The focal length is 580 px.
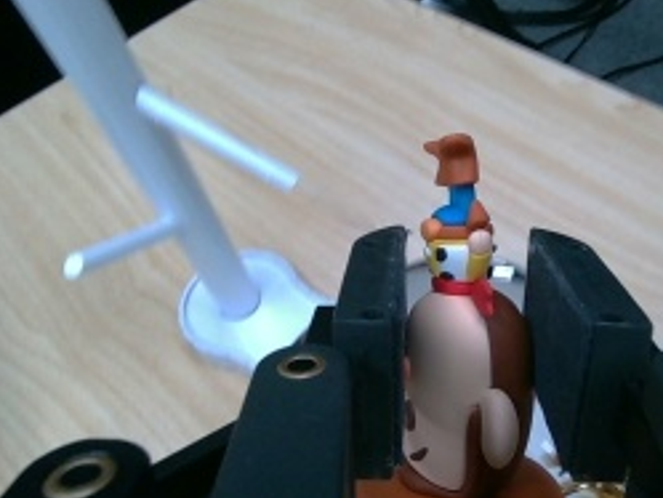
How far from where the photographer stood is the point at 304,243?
0.32 m

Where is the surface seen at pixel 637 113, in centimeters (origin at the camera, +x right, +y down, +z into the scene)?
(18.3, -8.2, 32.4)

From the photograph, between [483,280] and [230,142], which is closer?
[483,280]

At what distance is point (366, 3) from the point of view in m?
0.44

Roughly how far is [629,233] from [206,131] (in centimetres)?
21.3

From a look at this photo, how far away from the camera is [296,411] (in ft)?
0.21

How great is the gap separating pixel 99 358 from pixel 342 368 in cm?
25.8

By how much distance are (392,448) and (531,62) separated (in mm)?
344

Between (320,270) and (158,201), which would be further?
(320,270)

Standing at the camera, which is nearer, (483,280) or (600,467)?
(600,467)

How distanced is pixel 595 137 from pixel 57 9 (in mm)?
274

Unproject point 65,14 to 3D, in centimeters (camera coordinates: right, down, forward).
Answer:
(-6.7, -6.0, 16.1)

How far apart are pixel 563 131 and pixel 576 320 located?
283 mm

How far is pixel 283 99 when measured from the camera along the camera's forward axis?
39.1 cm

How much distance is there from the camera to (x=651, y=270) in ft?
0.86

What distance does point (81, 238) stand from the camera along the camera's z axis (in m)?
0.35

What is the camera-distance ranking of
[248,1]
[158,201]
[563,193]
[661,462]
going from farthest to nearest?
[248,1] > [563,193] > [158,201] > [661,462]

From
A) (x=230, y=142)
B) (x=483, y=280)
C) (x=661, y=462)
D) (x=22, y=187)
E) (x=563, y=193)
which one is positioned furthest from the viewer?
(x=22, y=187)

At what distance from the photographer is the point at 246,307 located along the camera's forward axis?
0.914 feet

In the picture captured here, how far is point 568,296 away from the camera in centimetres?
8.1

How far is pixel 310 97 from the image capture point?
38.8 cm

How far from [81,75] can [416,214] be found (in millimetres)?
184

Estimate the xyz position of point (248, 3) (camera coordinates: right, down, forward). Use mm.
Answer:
(-62, -190, 465)
